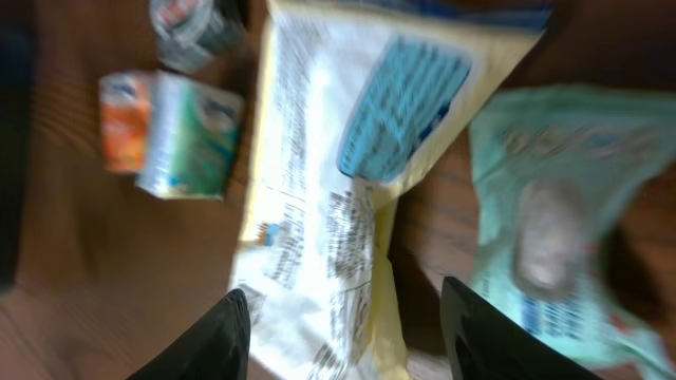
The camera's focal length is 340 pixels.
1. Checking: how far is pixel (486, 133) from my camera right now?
5.8 inches
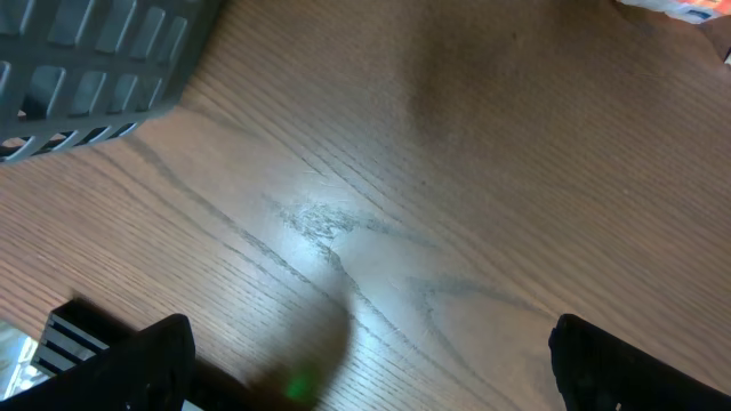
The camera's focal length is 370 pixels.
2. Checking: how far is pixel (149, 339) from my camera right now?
3.1 inches
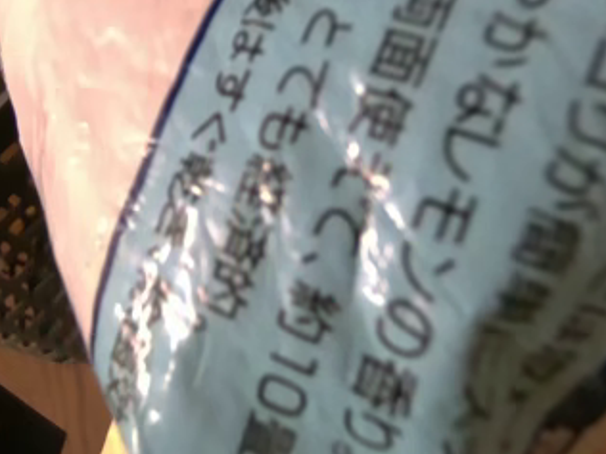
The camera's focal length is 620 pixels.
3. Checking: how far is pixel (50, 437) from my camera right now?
12.8 inches
